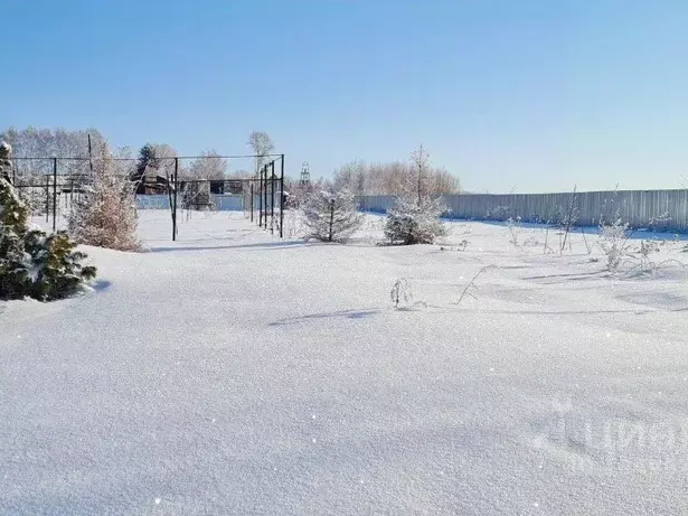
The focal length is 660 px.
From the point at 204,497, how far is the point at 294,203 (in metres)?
26.8

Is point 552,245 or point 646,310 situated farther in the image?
point 552,245

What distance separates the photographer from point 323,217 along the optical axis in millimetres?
14039

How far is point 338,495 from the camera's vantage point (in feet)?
7.20

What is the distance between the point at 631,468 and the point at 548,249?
10.5m

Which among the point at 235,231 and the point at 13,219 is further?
the point at 235,231

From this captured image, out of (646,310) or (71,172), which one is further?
(71,172)

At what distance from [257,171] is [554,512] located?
71.1 ft

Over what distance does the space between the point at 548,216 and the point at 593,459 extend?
94.6 feet

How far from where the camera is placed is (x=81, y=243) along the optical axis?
9.93 meters

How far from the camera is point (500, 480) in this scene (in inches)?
93.1

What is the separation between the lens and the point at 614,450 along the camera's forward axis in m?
2.68

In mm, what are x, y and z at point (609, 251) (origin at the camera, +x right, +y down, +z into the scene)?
(3433, -89, 9187)

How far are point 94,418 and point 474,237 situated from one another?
15.4m

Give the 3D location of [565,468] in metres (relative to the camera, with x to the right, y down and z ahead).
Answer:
(0.78, 0.76, 2.50)

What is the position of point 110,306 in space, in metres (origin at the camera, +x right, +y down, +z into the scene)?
(-1.90, 0.39, 5.18)

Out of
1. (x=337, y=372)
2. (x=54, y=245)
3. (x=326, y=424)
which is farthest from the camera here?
(x=54, y=245)

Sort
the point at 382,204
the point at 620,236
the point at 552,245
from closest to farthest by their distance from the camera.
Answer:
the point at 620,236, the point at 552,245, the point at 382,204

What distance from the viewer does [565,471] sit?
2.47 m

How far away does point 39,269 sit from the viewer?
215 inches

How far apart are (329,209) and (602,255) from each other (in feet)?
17.8

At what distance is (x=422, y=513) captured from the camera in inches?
83.4

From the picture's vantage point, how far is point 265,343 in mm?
4115
